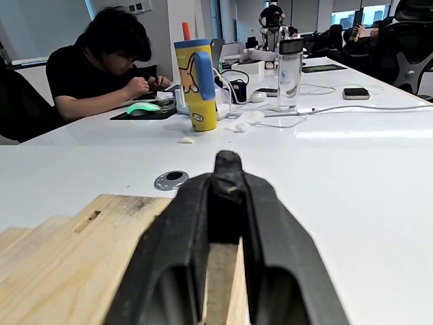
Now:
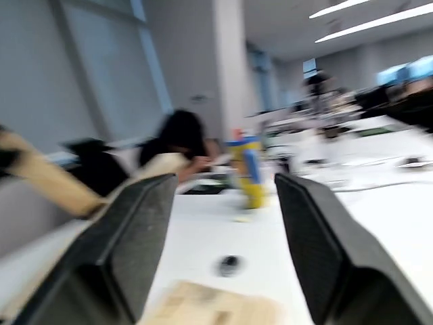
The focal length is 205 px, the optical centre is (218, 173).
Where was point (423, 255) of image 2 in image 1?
[360, 162]
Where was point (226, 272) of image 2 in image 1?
[168, 186]
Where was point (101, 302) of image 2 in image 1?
on the gripper
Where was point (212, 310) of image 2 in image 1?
[147, 216]
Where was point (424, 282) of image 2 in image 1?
[362, 181]
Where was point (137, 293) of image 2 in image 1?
on the gripper
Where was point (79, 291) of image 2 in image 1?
on the gripper
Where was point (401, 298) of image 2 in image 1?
on the gripper
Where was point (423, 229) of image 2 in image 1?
[360, 142]
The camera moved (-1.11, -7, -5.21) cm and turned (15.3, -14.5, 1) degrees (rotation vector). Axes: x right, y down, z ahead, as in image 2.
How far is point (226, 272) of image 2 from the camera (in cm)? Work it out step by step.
Match in image 1: (168, 186)
Lens distortion: small
With the camera's turn undone = (168, 186) rotated by (-15.3, 14.5, -1) degrees = (221, 243)
Shift in y = 243 - 272 = -29 px
Pixels from centre = 243 - 173 = 70 px
Depth = (focal length * move down - pixels from centre * move ahead) / shift = (205 * (-7) - 70 * (-5.21)) / (-29) = (-1435 - (-364.7)) / (-29) = -1070.3 / (-29) = 36.9 cm
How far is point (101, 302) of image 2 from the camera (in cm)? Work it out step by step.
Match in image 1: it moves with the camera, so can't triangulate
Estimated depth: about 5.8 cm
